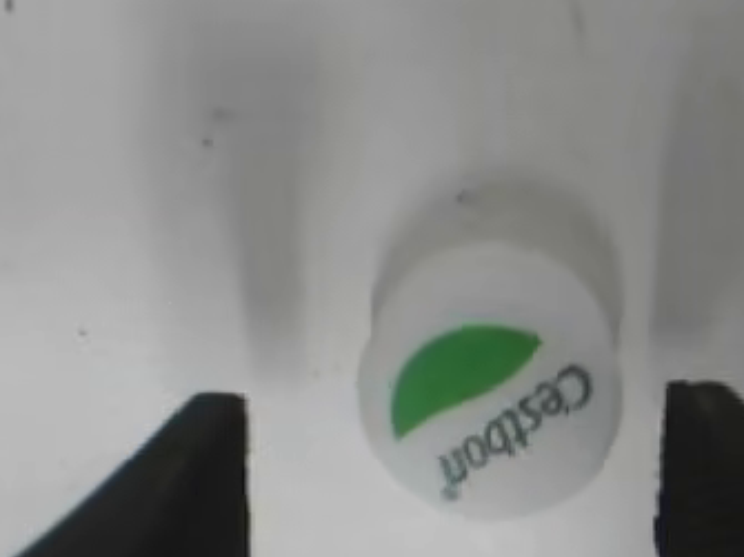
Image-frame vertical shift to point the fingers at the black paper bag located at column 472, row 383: black paper bag not found
